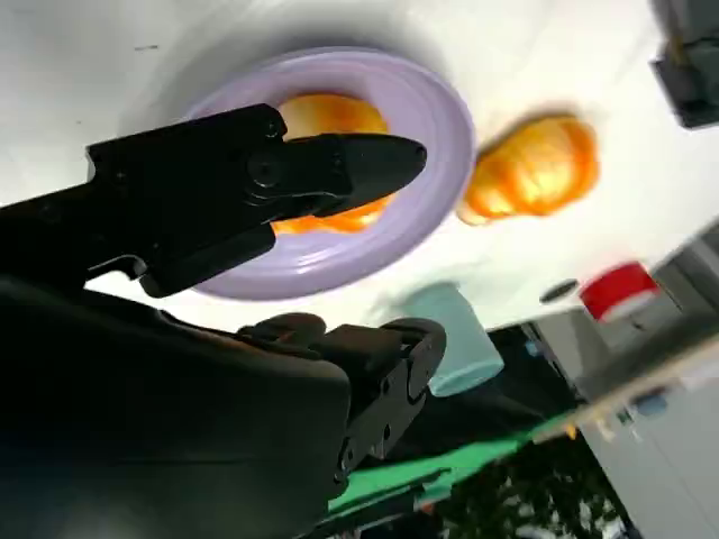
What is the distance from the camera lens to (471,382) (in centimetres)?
45.2

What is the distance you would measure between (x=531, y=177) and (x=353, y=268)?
140 mm

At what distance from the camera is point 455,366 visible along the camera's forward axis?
0.41 m

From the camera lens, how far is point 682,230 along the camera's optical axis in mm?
571

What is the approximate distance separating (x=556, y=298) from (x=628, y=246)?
0.12 meters

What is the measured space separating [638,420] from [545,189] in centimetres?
231.6

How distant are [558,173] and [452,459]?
823 mm

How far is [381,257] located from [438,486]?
4.105 feet

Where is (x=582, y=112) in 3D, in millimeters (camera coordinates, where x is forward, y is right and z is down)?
(304, 155, -112)

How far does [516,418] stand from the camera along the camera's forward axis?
38.24 inches

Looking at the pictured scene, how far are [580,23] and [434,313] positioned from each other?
0.900 feet

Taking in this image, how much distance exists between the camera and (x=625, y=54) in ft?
0.89

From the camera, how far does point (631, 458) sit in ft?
7.07

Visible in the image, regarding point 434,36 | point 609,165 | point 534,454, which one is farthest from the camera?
point 534,454

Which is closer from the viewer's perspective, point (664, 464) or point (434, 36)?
point (434, 36)

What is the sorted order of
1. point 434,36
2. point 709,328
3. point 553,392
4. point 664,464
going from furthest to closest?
point 664,464 → point 709,328 → point 553,392 → point 434,36

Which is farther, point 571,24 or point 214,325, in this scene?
point 214,325

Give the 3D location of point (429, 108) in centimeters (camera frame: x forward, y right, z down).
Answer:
(23.4, 3.7, -8.8)

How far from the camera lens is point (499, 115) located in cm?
27.7

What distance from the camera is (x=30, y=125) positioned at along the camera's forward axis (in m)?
0.18

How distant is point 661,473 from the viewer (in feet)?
6.75

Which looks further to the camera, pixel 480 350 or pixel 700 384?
pixel 700 384

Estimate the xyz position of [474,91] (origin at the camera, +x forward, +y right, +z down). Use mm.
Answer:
(255, 67, -106)
